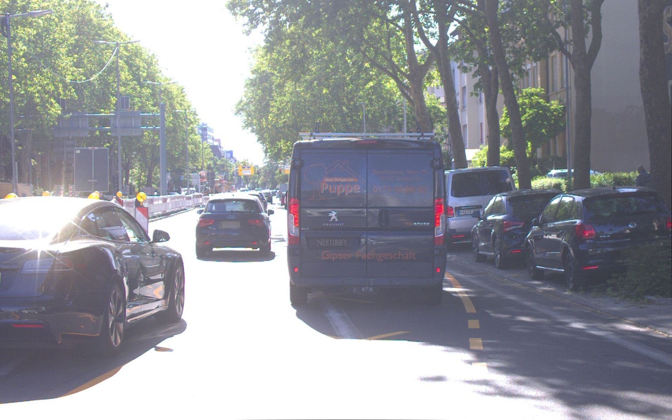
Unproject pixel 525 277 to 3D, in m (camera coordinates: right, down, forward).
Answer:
(3.27, 1.21, 20.52)

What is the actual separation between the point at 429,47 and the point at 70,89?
30488 millimetres

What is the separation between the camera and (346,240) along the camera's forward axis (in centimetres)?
1470

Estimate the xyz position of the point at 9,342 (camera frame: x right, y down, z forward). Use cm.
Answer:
(-255, 107, 944)

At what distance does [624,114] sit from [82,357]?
5446 centimetres

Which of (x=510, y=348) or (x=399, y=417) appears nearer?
(x=399, y=417)

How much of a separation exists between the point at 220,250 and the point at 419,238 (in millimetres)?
15445

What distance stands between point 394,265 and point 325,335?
2.45 m

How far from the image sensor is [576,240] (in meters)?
17.1

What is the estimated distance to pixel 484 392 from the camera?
29.7 feet

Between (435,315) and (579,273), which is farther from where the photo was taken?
(579,273)

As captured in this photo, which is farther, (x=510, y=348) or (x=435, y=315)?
(x=435, y=315)

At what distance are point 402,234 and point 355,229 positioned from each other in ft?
1.94

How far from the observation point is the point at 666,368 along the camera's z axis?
33.6 ft

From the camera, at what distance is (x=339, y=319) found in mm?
14107

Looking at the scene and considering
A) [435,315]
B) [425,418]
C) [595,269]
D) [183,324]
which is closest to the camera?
[425,418]

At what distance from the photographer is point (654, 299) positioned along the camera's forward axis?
1535 cm

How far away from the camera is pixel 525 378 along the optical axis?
9747mm

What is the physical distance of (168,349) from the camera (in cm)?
1120

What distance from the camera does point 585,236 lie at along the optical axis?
17032mm

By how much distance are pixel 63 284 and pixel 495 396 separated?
3530 millimetres

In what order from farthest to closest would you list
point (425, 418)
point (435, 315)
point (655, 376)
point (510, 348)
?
point (435, 315)
point (510, 348)
point (655, 376)
point (425, 418)

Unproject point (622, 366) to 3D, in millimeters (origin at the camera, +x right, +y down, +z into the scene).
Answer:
(2501, 1386, 10409)
